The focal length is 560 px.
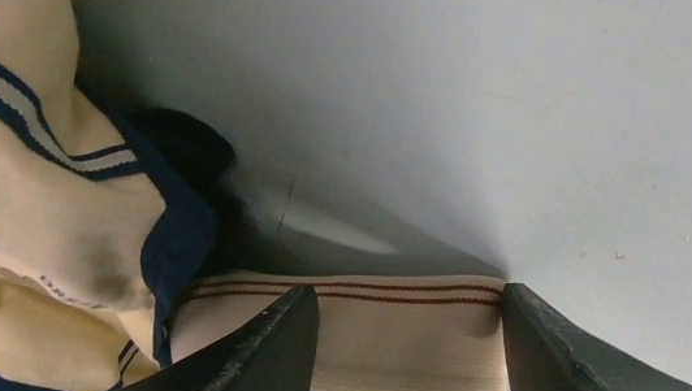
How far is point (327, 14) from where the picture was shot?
0.429 feet

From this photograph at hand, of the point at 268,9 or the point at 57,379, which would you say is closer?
the point at 268,9

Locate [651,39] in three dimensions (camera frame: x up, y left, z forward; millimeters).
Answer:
(30, -58, 101)

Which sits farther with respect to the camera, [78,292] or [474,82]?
[78,292]

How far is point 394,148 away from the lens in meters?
0.14

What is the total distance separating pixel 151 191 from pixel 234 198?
0.06 metres

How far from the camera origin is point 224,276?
0.595 feet

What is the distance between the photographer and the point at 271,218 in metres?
0.18

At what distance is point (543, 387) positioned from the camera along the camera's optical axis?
3.72 inches

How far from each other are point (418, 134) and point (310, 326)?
0.05m

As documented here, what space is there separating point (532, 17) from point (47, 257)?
11.6 centimetres

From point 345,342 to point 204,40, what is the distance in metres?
0.09

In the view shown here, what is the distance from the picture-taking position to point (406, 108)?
0.13 meters

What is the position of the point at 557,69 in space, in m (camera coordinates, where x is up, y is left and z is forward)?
(0.026, -0.044, 0.113)

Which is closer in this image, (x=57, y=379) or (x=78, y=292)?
(x=78, y=292)

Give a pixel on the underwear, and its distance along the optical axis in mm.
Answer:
(405, 342), 146 mm

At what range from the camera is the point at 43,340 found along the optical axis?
7.17 inches

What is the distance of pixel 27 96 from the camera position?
0.365ft
